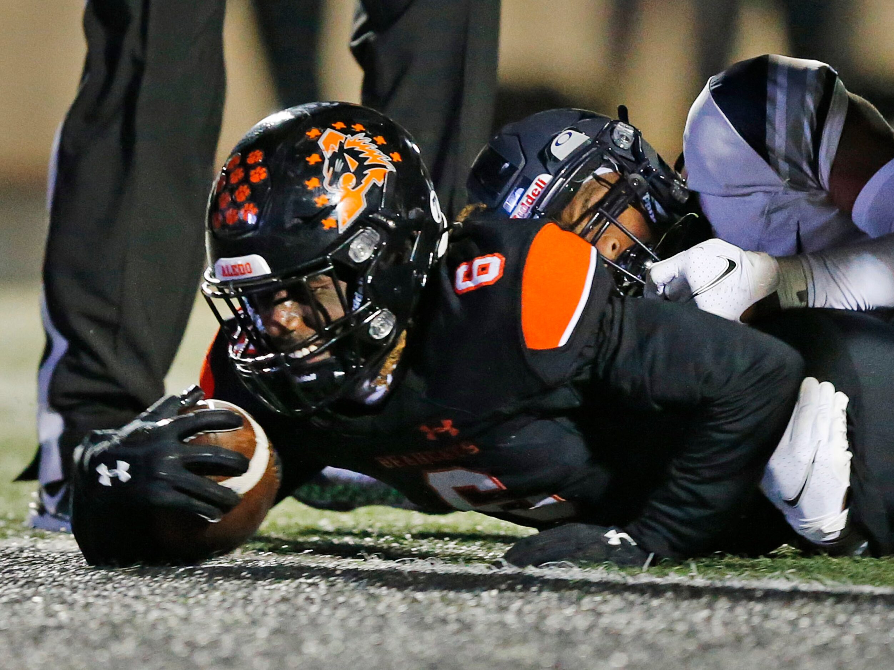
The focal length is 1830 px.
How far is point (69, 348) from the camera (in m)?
2.41
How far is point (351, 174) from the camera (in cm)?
183.0
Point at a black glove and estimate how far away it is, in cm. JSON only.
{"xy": [159, 461], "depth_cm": 177.9}
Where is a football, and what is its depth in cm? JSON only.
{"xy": [247, 484], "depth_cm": 182.6}
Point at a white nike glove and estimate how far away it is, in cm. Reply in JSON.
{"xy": [811, 463], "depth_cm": 186.1}
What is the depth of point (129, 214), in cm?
242.3
